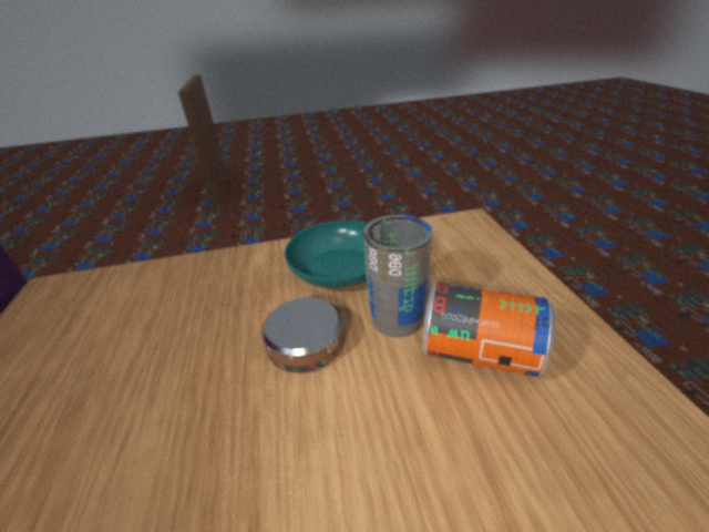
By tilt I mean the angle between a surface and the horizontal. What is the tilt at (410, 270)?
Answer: 89 degrees
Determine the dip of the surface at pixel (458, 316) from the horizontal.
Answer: 38 degrees
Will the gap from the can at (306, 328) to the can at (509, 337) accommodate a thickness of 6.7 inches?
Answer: no
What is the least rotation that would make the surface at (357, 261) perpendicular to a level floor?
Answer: 90 degrees
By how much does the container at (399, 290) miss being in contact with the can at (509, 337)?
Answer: 0.2 inches
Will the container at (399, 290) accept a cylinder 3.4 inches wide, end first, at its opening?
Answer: no
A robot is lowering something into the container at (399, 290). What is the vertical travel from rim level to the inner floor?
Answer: 4.4 inches
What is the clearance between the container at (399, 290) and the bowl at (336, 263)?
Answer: 0.8 inches
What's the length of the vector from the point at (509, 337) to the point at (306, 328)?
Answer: 7.6 inches
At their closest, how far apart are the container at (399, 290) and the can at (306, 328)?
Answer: 1.3 inches
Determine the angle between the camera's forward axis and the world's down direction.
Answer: 55 degrees
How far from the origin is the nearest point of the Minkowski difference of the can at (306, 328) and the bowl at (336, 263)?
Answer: 1.1 inches
